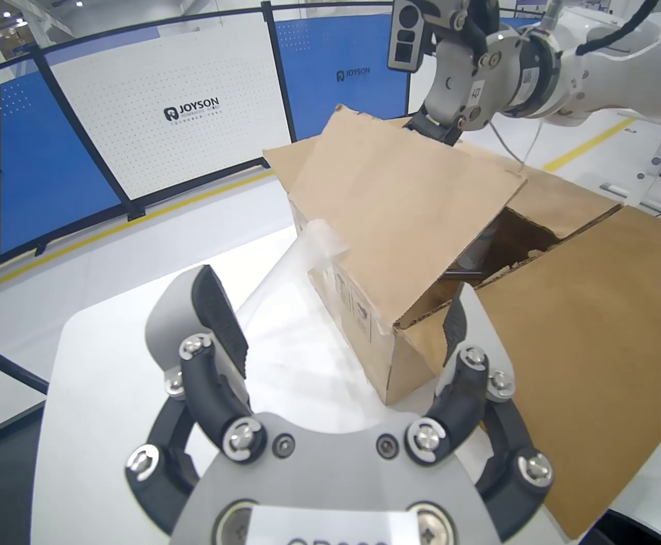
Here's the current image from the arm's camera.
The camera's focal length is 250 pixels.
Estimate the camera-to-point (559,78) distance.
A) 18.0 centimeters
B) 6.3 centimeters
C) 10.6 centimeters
A
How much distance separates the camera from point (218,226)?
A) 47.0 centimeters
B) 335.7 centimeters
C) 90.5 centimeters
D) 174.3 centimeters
D
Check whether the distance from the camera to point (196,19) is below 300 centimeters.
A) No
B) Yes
B
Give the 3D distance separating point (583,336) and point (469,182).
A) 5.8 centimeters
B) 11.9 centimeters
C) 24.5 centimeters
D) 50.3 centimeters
B
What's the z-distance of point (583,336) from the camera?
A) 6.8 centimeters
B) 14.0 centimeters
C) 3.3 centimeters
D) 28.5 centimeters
B
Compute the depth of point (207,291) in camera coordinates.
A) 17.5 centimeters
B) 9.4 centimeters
B
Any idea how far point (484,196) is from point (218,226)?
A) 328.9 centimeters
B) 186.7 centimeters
B
